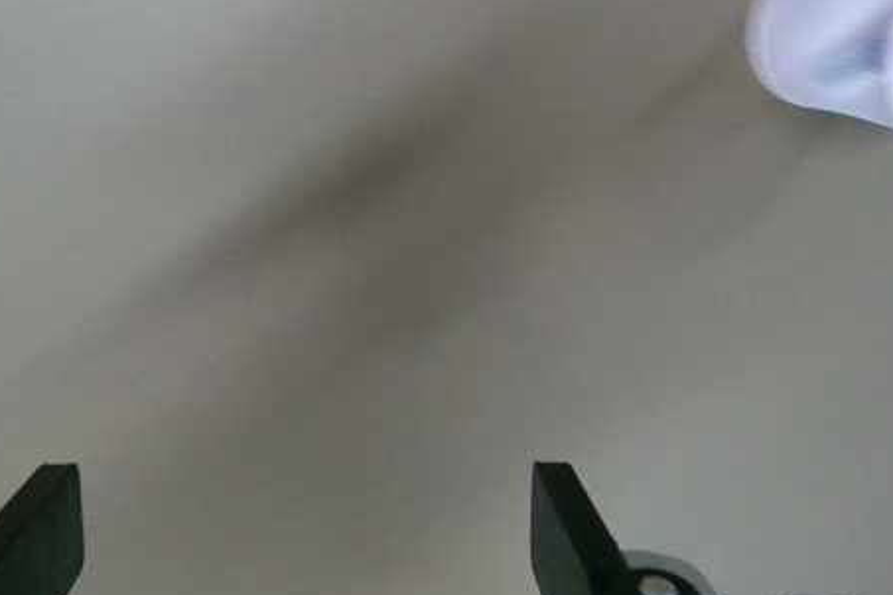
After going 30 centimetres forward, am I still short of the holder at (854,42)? no
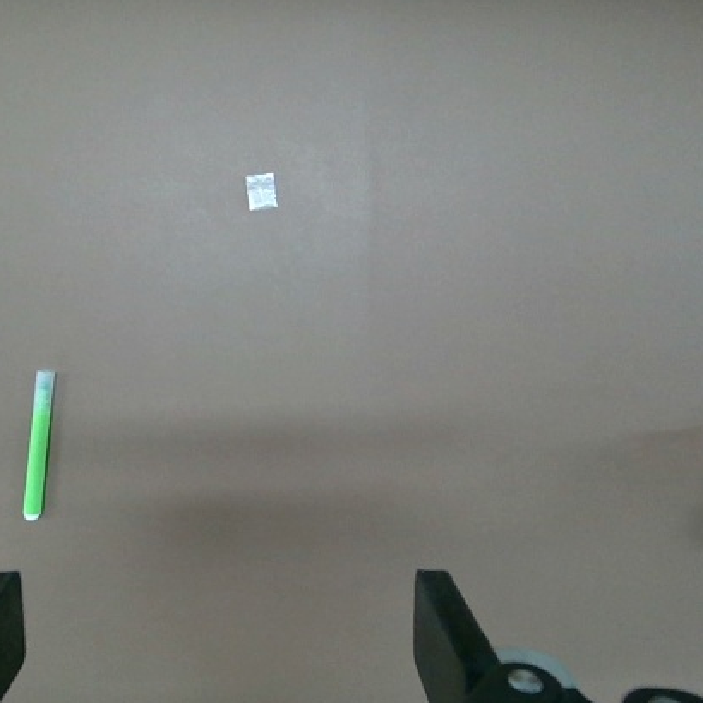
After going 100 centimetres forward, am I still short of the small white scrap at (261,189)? no
